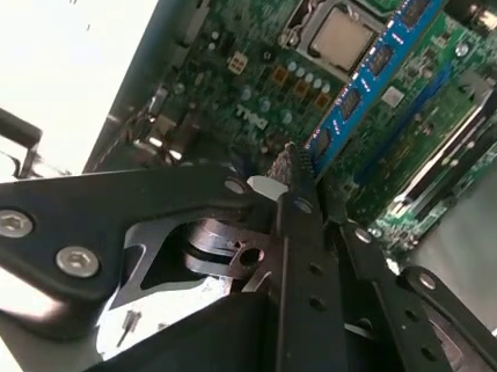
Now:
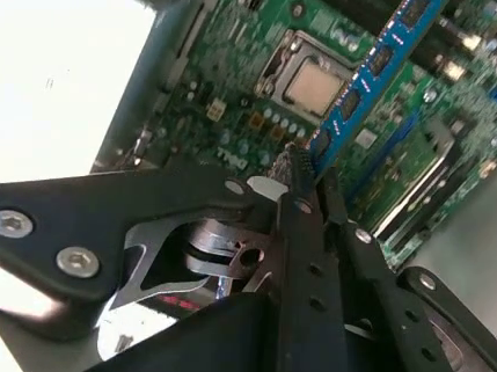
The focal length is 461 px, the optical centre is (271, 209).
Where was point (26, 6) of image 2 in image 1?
out of view
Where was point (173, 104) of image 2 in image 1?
[191, 58]
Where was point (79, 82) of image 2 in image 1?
out of view
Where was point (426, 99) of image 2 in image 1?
[458, 53]
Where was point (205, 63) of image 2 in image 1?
[228, 12]
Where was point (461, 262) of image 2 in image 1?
[492, 226]
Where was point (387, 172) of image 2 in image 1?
[417, 128]
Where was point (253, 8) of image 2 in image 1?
out of view
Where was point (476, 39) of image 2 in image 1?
out of view
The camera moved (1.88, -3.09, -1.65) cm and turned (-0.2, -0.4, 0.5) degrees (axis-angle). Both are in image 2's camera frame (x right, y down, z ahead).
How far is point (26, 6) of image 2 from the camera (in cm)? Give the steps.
In image 1: out of view, so can't triangulate
Depth by eye ~ 18.2 cm
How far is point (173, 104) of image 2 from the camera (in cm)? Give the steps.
In image 1: (191, 58)
Lens distortion: small
Corrected for the turn = (191, 58) rotated by (0.2, 0.4, -0.5) degrees = (193, 57)
Shift in y = 57 - 104 = -47 px
Pixels from centre = 57 - 209 = -152 px
Depth = (focal length * move down - pixels from centre * move ahead) / shift = (461 * (-3.09) - (-152) * (-1.65)) / (-47) = (-1424.49 - 250.8) / (-47) = -1675.29 / (-47) = 35.6 cm
